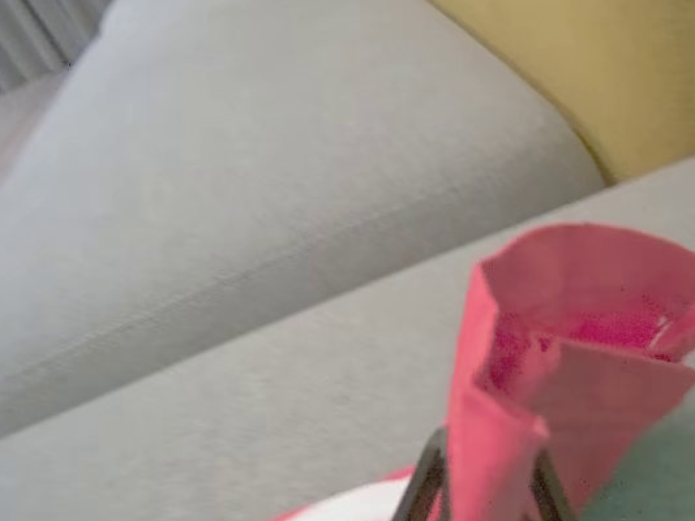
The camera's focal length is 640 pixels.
Point (438, 287) appears at a camera distance of 12 in.
In this image, the depth of point (287, 68) is roughly 27 in.
From the viewpoint of this photo, point (65, 296) is 20 in away.
